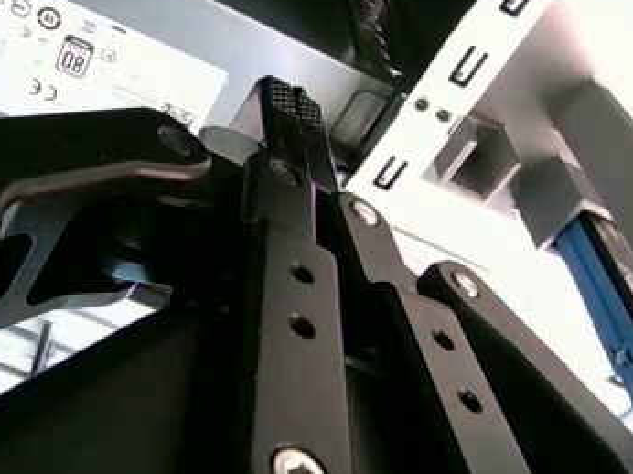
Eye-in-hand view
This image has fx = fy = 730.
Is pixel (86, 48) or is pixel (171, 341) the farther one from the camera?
pixel (86, 48)
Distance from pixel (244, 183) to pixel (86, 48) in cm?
approx. 10.7 centimeters
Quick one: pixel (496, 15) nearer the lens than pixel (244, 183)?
no
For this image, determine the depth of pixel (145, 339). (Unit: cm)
approx. 8.2 centimeters
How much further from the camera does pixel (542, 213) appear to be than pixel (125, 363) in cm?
approx. 32.7 centimeters
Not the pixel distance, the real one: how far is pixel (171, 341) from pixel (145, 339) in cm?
approx. 0.3 centimeters
